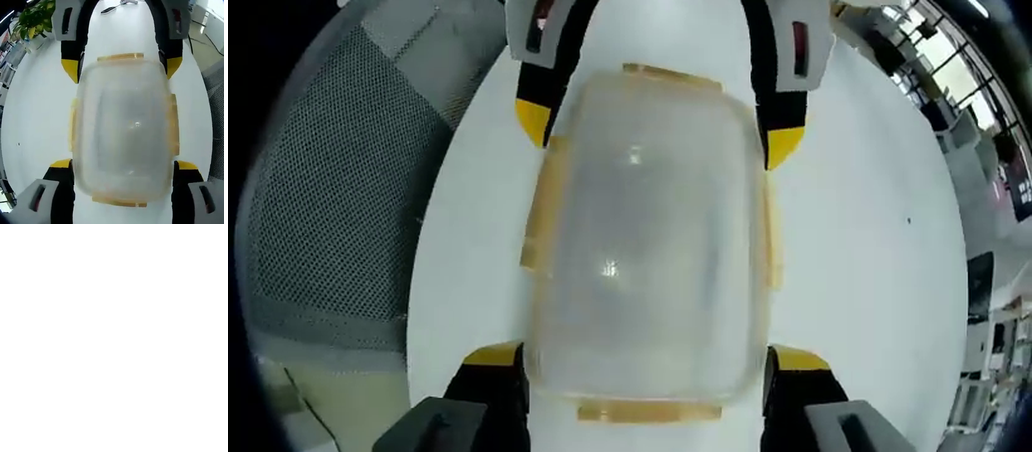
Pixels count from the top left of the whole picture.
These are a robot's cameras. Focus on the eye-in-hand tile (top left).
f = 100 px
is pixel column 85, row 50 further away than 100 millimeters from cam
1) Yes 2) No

1

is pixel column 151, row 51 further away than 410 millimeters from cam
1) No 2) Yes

1

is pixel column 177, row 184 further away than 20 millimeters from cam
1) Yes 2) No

1

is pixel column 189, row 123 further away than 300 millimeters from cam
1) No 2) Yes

1

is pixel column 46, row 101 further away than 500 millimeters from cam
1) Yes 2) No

2

